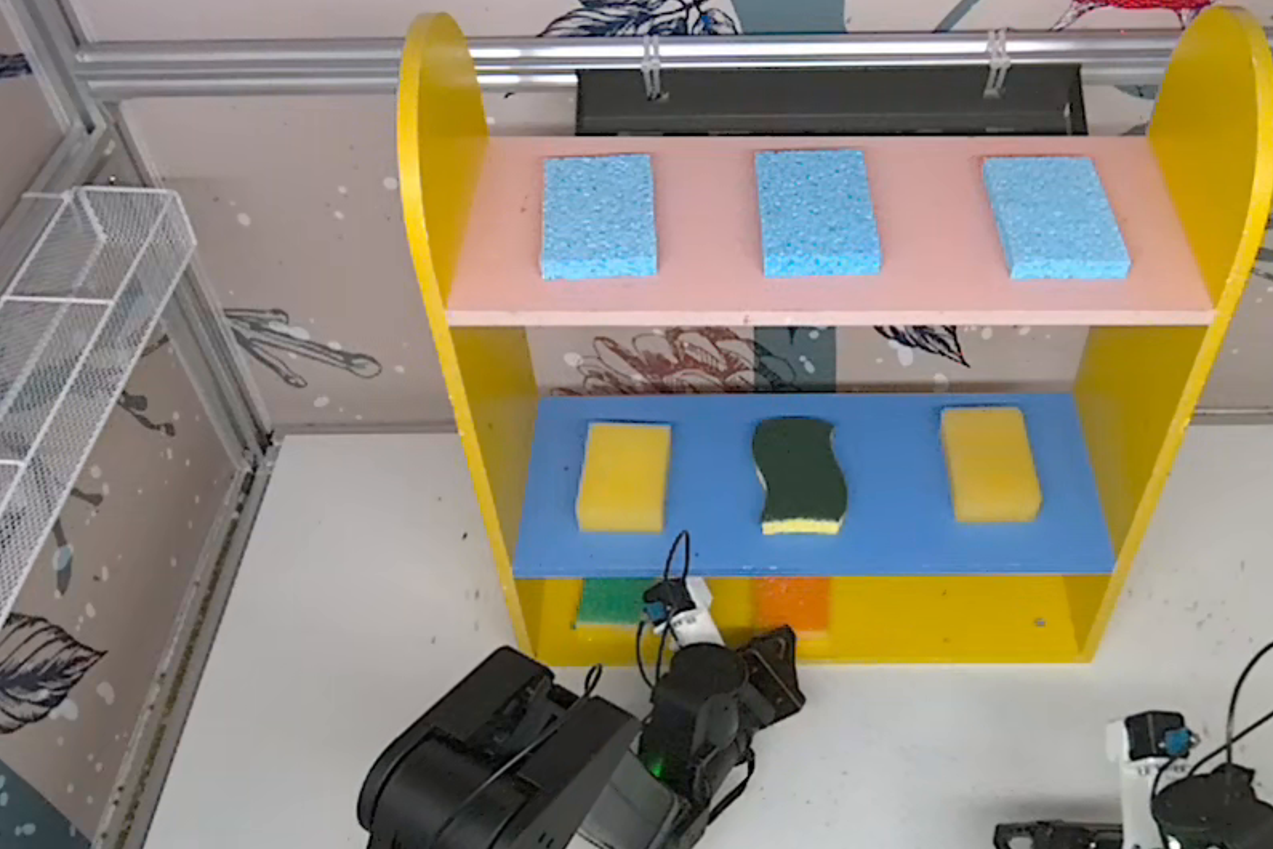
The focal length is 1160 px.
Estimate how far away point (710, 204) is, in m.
0.801
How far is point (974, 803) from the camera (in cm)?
95.3
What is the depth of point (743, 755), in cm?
91.6
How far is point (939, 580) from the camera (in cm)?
108.8
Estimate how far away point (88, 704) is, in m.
0.996
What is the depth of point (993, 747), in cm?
99.2
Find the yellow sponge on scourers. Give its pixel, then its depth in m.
(993, 470), 0.977 m
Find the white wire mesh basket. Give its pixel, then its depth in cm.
(63, 311), 89.0 cm
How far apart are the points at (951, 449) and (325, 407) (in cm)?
68.6
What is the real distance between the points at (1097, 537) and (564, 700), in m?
0.504
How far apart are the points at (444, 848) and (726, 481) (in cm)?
47.4
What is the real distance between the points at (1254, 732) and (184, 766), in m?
0.845
